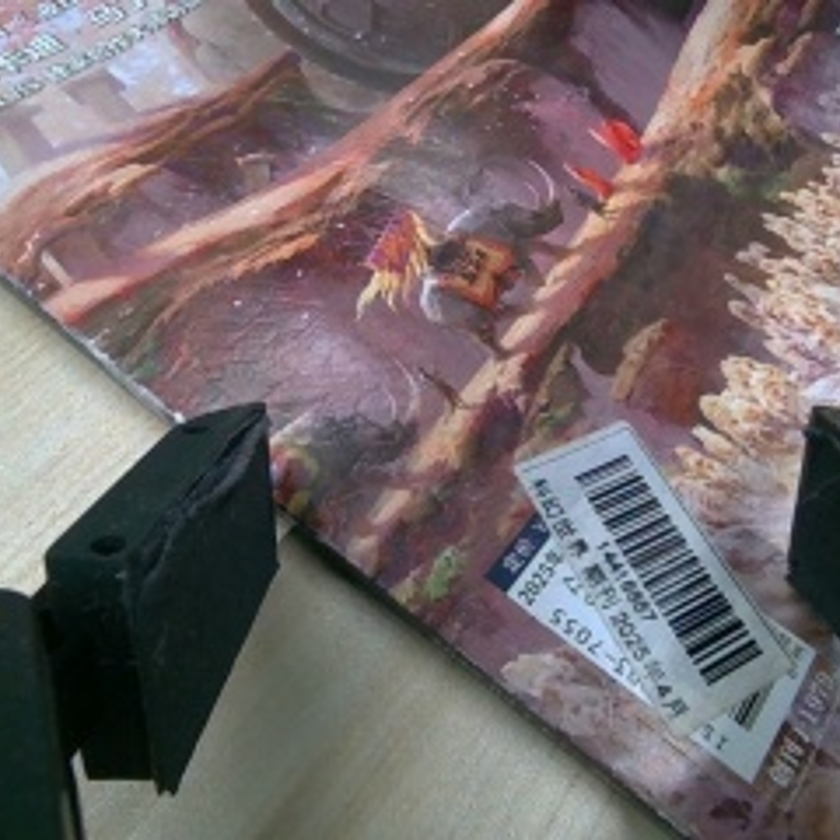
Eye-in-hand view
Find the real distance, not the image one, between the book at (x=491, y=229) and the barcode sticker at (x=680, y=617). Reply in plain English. Between the book at (x=491, y=229) and the barcode sticker at (x=680, y=617), the distance is 7.0 cm.
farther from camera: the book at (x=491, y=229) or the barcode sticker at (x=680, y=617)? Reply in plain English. Ranking the book at (x=491, y=229) and the barcode sticker at (x=680, y=617) by depth, the farther comes out as the book.
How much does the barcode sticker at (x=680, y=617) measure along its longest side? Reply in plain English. The span of the barcode sticker at (x=680, y=617) along its longest direction is 4.0 cm.
